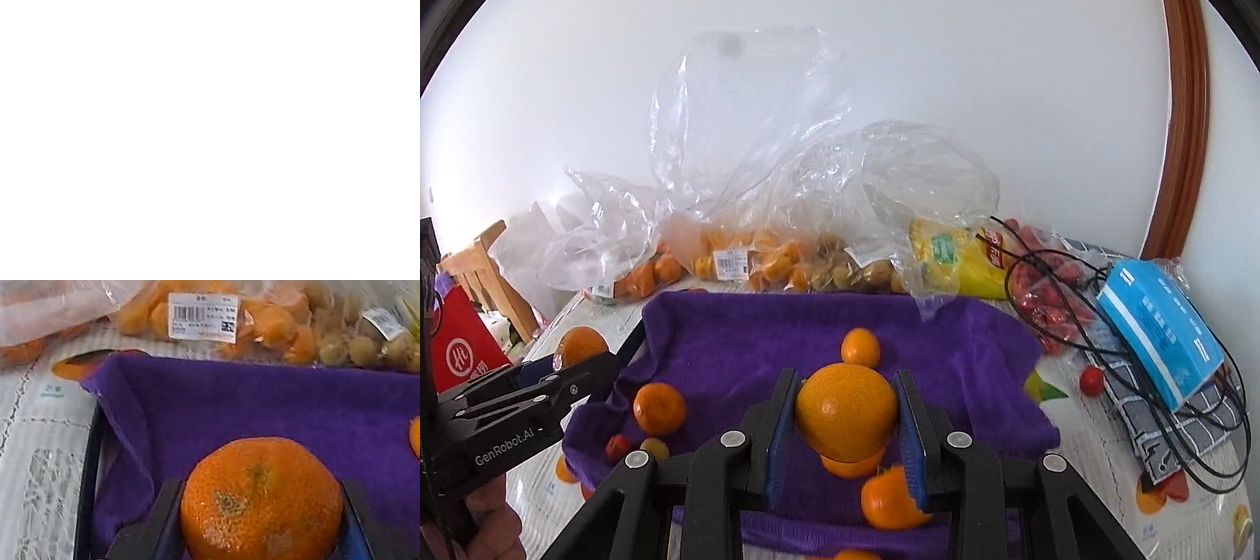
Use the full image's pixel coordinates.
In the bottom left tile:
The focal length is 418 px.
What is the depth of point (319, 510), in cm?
9.7
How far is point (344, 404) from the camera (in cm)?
29.6
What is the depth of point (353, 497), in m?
0.102
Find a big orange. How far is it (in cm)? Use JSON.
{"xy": [261, 514], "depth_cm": 9.2}
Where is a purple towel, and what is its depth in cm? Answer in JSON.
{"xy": [336, 429], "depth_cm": 28.9}
